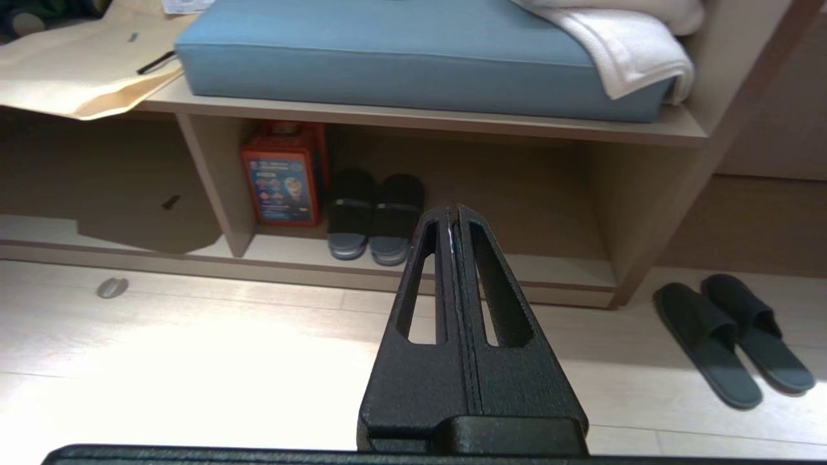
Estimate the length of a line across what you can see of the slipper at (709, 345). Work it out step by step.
Physical span ≈ 10.6 cm
Endpoints: (691, 359), (737, 325)
Span in pixels = sqrt((737 - 691)^2 + (359 - 325)^2) = 57 px
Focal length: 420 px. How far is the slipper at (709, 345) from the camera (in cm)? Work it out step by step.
Depth = focal length * physical span / span in pixels = 420 * 10.6 / 57 = 78.1 cm
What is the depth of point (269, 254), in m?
0.88
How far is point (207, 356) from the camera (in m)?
0.79
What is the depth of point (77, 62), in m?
0.68
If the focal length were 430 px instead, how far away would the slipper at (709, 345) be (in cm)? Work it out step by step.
Depth = focal length * physical span / span in pixels = 430 * 10.6 / 57 = 80.0 cm
